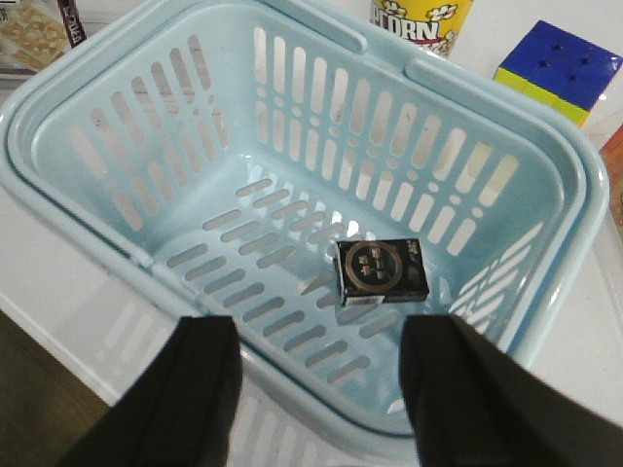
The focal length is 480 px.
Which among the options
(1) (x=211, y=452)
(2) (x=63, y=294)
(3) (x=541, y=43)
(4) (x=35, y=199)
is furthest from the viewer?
(3) (x=541, y=43)

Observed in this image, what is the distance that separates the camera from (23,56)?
51.2 cm

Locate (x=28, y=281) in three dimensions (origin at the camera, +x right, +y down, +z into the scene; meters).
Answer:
(-0.248, 0.053, 0.429)

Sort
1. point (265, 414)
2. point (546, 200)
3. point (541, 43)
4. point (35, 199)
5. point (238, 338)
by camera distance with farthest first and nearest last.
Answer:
point (541, 43)
point (265, 414)
point (546, 200)
point (35, 199)
point (238, 338)

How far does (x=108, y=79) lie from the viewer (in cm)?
31.7

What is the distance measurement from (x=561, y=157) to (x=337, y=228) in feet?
0.694

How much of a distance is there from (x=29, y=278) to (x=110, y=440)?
1.366 ft

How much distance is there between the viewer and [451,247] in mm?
411

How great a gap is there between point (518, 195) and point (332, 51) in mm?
161

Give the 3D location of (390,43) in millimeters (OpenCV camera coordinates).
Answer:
(55, -119, 319)

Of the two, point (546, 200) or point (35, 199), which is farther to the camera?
point (546, 200)

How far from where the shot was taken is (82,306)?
1.373 ft

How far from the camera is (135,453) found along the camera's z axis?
0.072m

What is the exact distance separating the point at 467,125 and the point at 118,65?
0.765ft

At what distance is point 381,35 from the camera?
1.049 feet

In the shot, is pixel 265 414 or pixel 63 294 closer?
pixel 265 414

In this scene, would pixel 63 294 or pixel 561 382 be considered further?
pixel 63 294

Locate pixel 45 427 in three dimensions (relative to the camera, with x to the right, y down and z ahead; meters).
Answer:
(-0.572, 0.447, 1.052)

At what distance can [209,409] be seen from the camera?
0.266ft

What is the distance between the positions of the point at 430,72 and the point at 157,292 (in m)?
0.213

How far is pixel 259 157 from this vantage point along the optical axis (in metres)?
0.486

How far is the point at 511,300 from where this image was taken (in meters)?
0.243

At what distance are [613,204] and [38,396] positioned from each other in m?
1.164
